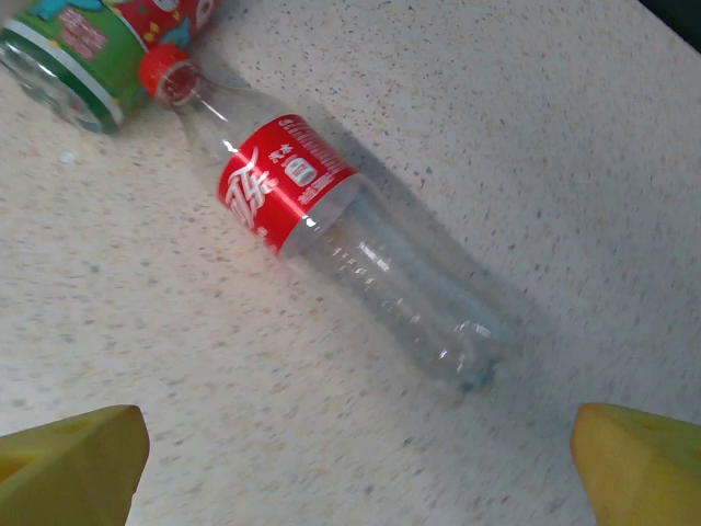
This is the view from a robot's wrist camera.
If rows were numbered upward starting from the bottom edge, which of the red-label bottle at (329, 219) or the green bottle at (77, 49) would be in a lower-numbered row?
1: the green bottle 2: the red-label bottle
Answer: 2
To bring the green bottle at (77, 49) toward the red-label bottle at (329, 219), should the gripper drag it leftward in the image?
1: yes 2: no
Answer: 2
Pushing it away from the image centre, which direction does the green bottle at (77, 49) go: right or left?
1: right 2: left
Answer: 2
